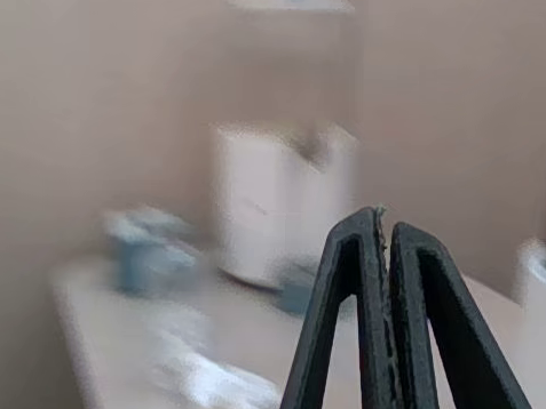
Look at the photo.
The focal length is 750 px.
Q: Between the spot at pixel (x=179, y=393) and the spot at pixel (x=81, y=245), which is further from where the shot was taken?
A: Of the spot at pixel (x=81, y=245) and the spot at pixel (x=179, y=393), the one sitting further away is the spot at pixel (x=81, y=245).
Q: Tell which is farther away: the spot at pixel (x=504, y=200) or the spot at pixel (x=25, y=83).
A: In terms of distance to the camera, between the spot at pixel (x=504, y=200) and the spot at pixel (x=25, y=83) the larger belongs to the spot at pixel (x=504, y=200).
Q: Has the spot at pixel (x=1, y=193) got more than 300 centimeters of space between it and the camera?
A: No.
